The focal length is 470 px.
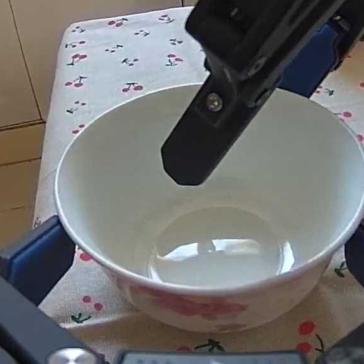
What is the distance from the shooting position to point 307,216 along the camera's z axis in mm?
171

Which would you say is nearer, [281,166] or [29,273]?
[29,273]

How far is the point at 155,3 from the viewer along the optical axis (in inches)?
38.33

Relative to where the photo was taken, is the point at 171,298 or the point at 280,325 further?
the point at 280,325

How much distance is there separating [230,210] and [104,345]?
0.075m

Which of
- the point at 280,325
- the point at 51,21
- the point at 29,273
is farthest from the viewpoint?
the point at 51,21

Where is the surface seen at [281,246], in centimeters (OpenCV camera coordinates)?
(3.8, 2.5, 17.9)

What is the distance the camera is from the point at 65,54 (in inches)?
14.12

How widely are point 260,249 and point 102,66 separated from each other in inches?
8.28

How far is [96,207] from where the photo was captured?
0.166 metres

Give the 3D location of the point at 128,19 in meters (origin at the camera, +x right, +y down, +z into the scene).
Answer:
(-0.049, -0.141, 0.395)

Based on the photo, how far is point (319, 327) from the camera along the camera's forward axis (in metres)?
0.168

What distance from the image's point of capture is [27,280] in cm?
11.5

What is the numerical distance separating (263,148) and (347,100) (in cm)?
12.3

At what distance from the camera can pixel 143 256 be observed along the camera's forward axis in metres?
0.180

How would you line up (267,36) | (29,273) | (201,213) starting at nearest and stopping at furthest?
1. (267,36)
2. (29,273)
3. (201,213)

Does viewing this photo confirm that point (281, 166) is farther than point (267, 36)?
Yes

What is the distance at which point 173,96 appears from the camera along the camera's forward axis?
0.612 feet

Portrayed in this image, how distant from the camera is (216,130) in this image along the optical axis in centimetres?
13.1

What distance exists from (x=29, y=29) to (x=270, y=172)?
0.916m

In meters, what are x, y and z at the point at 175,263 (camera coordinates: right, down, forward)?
(-0.003, 0.031, 0.180)

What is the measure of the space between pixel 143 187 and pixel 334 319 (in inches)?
3.55

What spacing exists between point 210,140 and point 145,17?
29.5 cm
